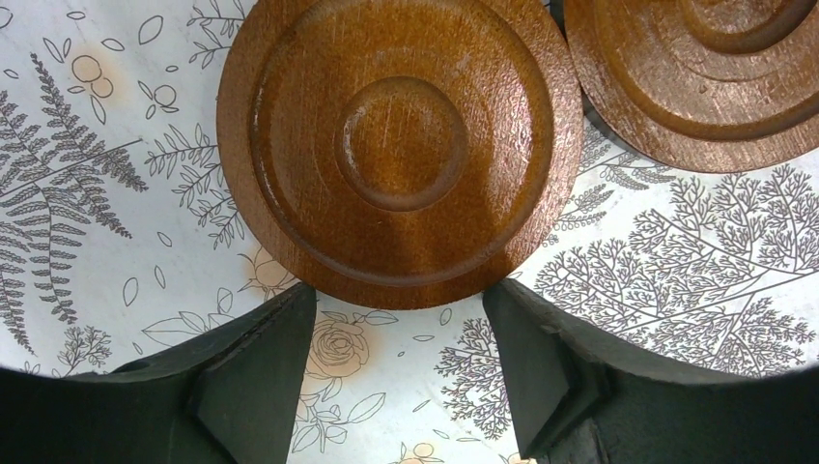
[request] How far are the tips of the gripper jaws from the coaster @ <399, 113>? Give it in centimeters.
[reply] The gap from the gripper tips to the coaster @ <399, 113> is around 6.2 centimetres.
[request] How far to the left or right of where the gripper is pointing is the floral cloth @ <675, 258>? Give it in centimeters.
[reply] The side-to-side move that centers the gripper on the floral cloth @ <675, 258> is 9.8 centimetres right.
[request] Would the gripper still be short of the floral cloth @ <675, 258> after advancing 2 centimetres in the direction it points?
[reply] No
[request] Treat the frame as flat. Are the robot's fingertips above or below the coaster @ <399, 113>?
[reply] The robot's fingertips appear below the coaster @ <399, 113> in the frame.
